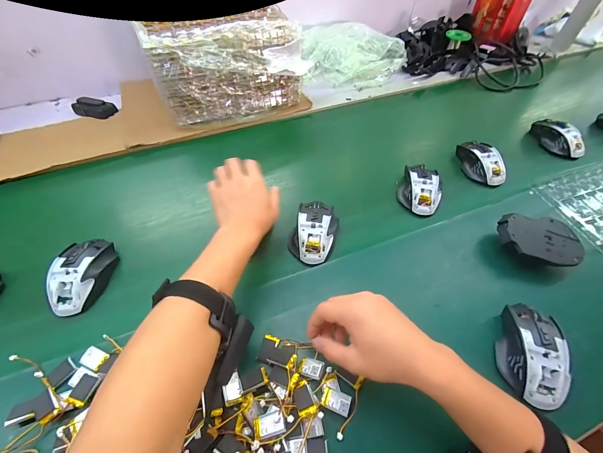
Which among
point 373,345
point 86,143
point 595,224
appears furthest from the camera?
point 86,143

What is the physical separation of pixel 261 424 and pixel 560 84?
141.3cm

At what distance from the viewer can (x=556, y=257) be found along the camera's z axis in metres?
0.41

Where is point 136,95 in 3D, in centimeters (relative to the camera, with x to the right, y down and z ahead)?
(-42.0, -33.1, 71.1)

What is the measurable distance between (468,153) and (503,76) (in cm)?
53.3

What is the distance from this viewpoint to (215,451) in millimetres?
272

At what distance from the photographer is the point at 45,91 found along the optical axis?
2.303 feet

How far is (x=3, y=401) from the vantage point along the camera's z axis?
0.32 metres

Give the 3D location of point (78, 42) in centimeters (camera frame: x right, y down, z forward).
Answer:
(-54.4, -44.7, 68.1)

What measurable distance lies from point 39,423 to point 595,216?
84.3cm

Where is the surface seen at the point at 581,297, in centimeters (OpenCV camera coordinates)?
(41.0, 10.4, 40.9)

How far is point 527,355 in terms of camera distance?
1.057 ft

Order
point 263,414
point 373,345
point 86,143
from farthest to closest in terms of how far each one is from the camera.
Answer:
point 86,143 → point 263,414 → point 373,345

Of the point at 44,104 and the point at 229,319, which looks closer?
the point at 229,319

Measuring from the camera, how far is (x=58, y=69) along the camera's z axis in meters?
0.69

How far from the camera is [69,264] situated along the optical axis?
0.40m

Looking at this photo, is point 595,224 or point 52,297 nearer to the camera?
point 52,297

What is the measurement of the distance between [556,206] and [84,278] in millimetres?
773

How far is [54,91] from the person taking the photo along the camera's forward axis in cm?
71.0

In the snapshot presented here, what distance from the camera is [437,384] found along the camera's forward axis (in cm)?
24.0

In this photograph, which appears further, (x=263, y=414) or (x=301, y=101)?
(x=301, y=101)

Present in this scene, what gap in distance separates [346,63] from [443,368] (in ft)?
2.47

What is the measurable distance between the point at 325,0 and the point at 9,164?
3.335 ft
